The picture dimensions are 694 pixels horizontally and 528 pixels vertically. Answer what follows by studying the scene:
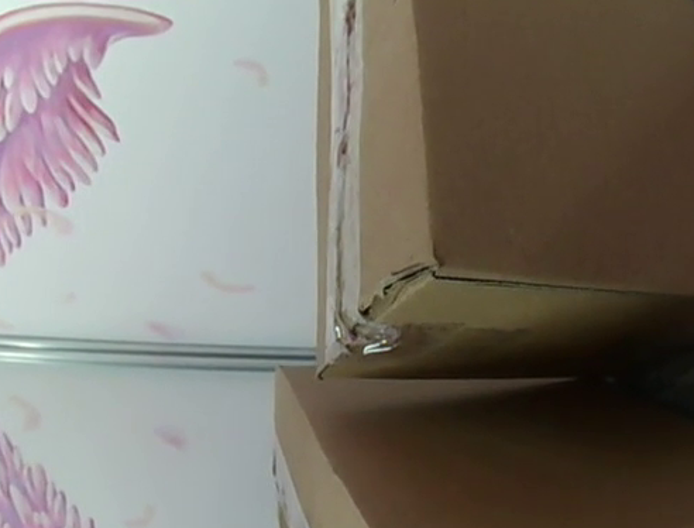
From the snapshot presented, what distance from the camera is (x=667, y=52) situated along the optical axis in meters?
0.198

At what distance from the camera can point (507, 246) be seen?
0.146 meters

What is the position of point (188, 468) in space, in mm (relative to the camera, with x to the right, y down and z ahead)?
(-243, 300, 835)

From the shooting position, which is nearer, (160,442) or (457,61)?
(457,61)

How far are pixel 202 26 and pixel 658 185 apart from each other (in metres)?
0.392

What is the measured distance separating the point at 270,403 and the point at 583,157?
32.14 inches

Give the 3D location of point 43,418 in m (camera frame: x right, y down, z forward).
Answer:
(-0.487, 0.233, 0.823)

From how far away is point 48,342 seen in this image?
86.7cm

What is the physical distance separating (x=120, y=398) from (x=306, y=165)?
0.517m

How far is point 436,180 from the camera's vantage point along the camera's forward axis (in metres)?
0.146

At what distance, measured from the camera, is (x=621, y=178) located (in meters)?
0.164

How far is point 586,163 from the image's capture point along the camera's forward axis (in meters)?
0.161

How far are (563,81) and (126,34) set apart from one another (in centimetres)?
39.5

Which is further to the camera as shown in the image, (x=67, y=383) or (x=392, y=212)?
(x=67, y=383)

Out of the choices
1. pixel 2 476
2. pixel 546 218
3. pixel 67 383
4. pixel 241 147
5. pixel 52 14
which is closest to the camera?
pixel 546 218

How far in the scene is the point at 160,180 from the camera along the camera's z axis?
23.67 inches

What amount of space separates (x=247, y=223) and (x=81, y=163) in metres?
0.206

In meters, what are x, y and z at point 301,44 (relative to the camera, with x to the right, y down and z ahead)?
(-0.040, -0.183, 0.471)

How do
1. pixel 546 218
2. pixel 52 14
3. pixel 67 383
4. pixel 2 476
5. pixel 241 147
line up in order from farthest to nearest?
pixel 67 383, pixel 2 476, pixel 241 147, pixel 52 14, pixel 546 218

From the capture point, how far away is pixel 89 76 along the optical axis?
18.70 inches

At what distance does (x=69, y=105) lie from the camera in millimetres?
499

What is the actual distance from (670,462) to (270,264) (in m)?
0.607

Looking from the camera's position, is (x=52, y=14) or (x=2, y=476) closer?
(x=52, y=14)
